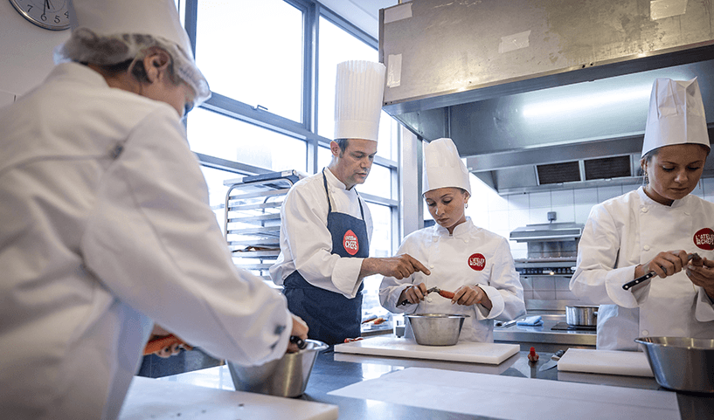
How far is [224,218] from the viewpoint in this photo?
365 cm

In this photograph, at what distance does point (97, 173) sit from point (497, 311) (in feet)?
5.52

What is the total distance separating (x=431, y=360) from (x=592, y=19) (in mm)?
1336

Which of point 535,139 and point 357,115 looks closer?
point 357,115

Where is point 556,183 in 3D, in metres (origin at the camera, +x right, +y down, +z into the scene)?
(1.58, -0.21, 3.71)

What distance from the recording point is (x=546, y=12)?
1.79 metres

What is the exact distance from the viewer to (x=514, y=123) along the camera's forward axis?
279cm

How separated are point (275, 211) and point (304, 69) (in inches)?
71.8

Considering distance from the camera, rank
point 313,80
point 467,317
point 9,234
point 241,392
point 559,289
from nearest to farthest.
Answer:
point 9,234 → point 241,392 → point 467,317 → point 559,289 → point 313,80

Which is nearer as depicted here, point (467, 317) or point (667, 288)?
point (667, 288)

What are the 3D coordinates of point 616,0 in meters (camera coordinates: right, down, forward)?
(0.92, -0.74, 1.65)

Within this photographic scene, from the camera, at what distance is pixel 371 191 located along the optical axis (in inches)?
232

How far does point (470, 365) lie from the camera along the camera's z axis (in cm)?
144

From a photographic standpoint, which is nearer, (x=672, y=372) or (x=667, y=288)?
(x=672, y=372)

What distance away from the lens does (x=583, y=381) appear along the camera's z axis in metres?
1.21

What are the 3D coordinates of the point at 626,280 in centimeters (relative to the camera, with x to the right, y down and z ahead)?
(94, 25, 163)

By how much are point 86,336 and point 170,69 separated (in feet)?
1.55

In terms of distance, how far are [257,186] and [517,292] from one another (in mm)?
2148

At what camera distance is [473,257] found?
2188mm

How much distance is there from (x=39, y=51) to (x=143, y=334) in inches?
93.9

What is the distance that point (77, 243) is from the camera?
643 millimetres

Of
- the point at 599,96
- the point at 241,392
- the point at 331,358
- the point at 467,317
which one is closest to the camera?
the point at 241,392

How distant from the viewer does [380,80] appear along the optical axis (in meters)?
2.25
